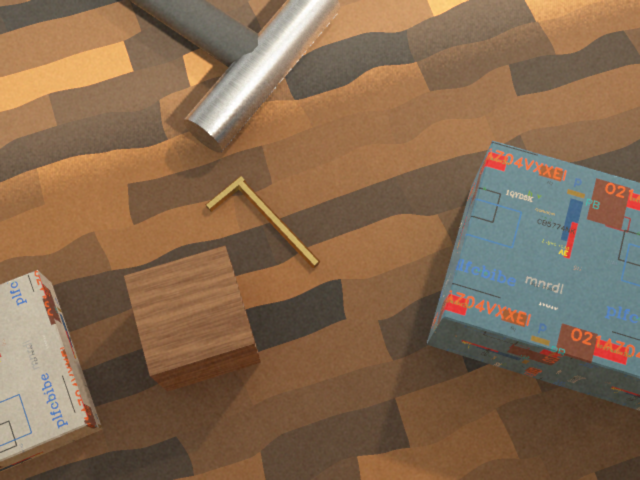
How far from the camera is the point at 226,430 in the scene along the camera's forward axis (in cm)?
44.8

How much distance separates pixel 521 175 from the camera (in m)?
0.423

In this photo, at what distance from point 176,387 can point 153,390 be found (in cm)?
1.3

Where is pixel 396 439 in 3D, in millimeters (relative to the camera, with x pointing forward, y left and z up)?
(447, -39, -101)

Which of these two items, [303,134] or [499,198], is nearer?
[499,198]

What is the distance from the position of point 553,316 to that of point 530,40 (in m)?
0.192

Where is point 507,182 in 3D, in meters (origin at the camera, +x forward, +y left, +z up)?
(0.422, -0.090, 0.027)

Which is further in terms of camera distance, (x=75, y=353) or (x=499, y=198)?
(x=75, y=353)

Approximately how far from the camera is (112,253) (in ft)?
1.564

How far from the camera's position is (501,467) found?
0.443 metres

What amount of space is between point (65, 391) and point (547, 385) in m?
0.242

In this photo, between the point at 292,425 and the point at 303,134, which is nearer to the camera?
the point at 292,425

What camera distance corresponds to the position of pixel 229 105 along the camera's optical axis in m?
0.476

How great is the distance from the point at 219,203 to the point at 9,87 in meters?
0.143

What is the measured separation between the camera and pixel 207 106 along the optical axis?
1.559ft

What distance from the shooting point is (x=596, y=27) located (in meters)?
0.521

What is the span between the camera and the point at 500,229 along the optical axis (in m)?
0.414
